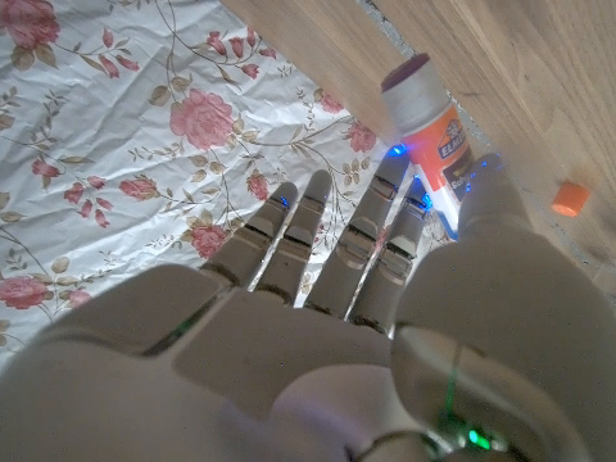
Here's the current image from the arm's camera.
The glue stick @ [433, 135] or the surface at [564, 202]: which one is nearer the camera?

The glue stick @ [433, 135] is closer.

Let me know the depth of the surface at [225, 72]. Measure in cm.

Depth: 45.1 centimeters.

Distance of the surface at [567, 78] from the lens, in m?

About 0.167 meters.

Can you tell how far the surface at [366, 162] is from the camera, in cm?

Approximately 55.4 centimeters.

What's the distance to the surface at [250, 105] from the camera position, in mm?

It's roughly 473 millimeters from the lens.

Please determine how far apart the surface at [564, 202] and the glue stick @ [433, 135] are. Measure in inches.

I get 10.9 inches.

